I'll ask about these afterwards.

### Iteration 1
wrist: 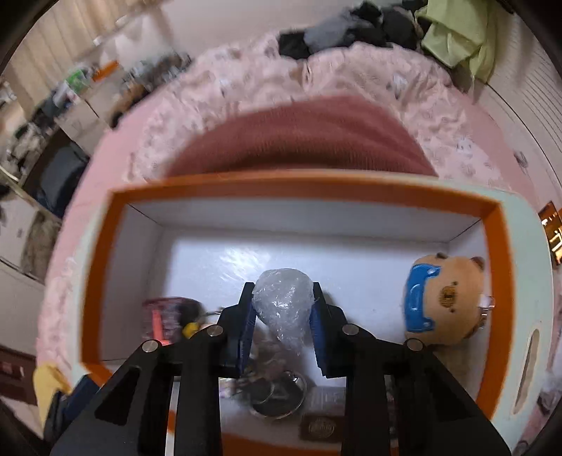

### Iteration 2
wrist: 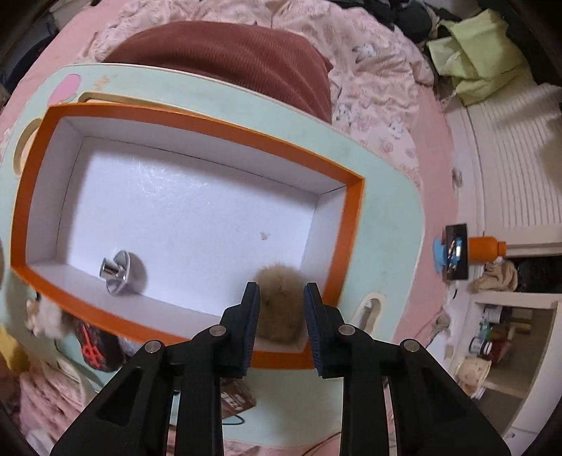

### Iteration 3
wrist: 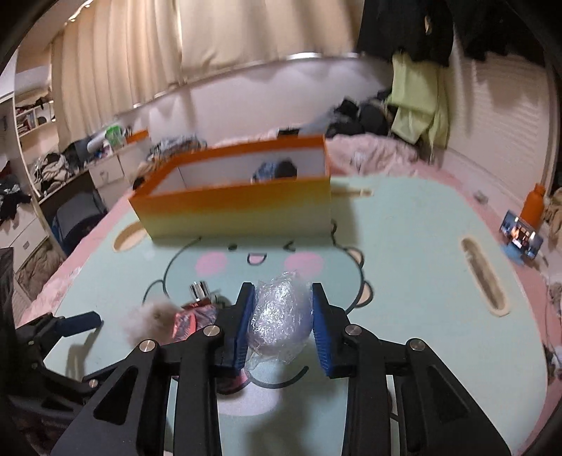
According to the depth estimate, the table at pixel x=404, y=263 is 18 centimeters from the camera.
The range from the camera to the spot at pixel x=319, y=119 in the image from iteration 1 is 19 centimeters.
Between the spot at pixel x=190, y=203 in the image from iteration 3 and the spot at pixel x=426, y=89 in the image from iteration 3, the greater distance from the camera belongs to the spot at pixel x=426, y=89 in the image from iteration 3.
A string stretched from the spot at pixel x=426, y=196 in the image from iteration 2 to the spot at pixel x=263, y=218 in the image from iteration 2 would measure 55 centimeters.
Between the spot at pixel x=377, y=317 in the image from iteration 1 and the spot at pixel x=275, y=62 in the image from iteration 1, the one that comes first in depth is the spot at pixel x=377, y=317 in the image from iteration 1.
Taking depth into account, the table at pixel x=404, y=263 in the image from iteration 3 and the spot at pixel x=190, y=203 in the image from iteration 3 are 23 centimeters apart.
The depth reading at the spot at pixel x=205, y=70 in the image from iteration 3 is 110 centimeters.
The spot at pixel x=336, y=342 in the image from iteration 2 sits 7 centimeters from the camera.
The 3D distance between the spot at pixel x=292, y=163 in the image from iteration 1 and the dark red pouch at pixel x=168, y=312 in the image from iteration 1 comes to 15 centimeters.
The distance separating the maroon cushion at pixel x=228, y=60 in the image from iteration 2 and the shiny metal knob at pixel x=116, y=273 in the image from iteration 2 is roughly 21 centimeters.
